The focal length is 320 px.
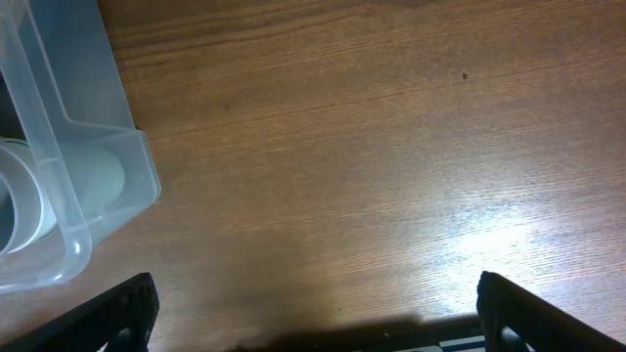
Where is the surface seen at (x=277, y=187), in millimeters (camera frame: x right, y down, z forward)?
(-32, 12, 315)

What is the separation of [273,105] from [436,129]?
15.6 centimetres

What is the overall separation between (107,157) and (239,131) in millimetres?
123

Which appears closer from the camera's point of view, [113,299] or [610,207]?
[113,299]

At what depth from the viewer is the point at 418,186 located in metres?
0.309

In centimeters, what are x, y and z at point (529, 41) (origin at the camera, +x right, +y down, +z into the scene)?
(19.8, -12.1, 28.3)

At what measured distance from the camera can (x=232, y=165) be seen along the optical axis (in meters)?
0.313

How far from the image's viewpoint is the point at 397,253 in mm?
322

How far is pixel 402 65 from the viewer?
291 mm

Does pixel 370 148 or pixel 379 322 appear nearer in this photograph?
pixel 370 148

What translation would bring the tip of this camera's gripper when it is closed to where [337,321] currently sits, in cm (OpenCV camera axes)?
(3.0, 12.0, 24.2)

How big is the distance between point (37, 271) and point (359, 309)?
0.273 m

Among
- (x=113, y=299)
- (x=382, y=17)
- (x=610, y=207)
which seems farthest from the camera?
(x=610, y=207)

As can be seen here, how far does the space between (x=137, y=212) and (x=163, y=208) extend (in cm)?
2.5

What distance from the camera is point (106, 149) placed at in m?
0.297

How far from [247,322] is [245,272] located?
5.8 cm

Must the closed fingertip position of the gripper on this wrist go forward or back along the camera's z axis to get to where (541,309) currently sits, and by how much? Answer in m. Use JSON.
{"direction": "back", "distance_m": 0.026}

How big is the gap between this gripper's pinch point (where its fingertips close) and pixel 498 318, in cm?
5.0

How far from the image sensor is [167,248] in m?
0.330

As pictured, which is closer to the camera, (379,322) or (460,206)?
(460,206)

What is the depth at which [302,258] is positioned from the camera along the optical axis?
326 millimetres

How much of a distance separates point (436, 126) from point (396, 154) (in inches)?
1.79

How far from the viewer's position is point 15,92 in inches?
6.67

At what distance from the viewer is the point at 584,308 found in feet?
1.062

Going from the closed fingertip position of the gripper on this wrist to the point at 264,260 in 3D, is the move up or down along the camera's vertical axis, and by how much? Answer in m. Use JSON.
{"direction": "down", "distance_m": 0.053}

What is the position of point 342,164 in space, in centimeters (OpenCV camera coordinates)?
(3.2, -1.0, 30.8)

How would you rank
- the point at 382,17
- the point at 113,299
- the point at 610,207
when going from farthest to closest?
the point at 610,207, the point at 382,17, the point at 113,299
